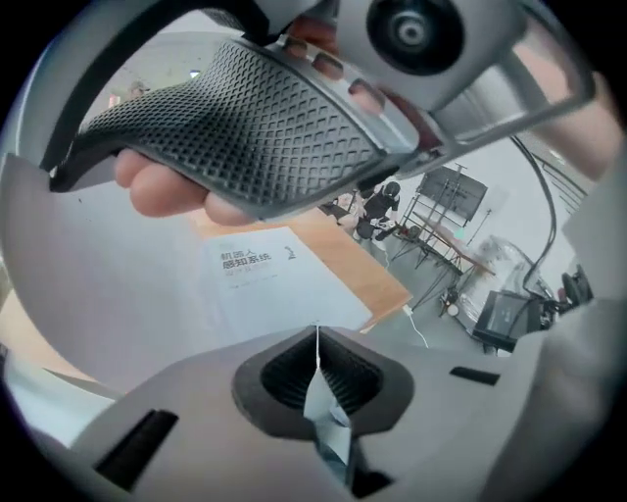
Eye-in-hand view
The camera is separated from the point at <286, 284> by 8.0 inches.
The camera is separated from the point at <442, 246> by 96.3 inches.
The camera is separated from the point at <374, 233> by 85.2 inches.
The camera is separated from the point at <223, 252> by 8.7 inches.
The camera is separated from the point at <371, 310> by 8.4 inches.
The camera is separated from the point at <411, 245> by 106.8 inches.
